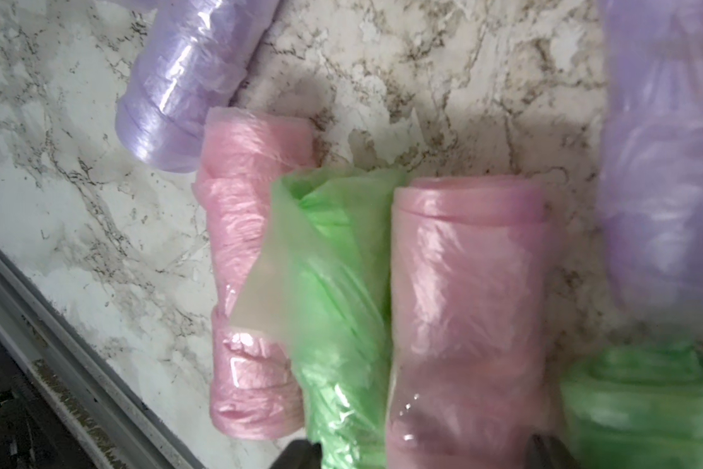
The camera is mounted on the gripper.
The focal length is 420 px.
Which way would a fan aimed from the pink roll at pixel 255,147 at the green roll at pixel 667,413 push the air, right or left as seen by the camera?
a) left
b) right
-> b
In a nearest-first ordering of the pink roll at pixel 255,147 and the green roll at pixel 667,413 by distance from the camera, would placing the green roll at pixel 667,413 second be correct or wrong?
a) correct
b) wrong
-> b
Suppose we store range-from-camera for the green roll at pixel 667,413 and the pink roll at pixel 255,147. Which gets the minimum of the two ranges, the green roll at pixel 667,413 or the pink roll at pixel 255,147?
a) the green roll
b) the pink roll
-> a
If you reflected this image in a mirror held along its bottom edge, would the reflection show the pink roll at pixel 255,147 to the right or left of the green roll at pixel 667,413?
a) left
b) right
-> a
